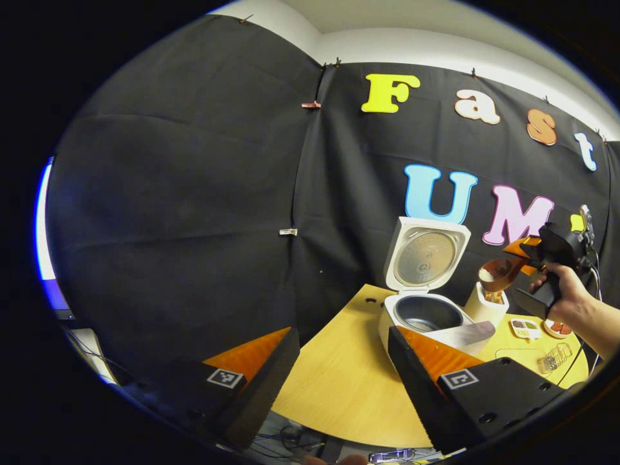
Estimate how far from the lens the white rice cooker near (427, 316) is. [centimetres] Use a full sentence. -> Measured from the camera, the white rice cooker near (427, 316) is 52.1cm away.
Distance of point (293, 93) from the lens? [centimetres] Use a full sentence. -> The camera sees point (293, 93) at a depth of 79.3cm.
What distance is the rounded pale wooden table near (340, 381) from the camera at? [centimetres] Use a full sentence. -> The camera sees the rounded pale wooden table near (340, 381) at a depth of 36.2cm.
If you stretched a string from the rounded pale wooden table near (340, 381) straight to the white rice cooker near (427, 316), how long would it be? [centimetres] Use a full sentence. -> The estimated distance from the white rice cooker near (427, 316) to the rounded pale wooden table near (340, 381) is 35.7cm.
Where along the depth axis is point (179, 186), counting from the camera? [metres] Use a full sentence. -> Relative to the camera, point (179, 186) sits at a depth of 0.524m.
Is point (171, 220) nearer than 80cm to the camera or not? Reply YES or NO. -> YES
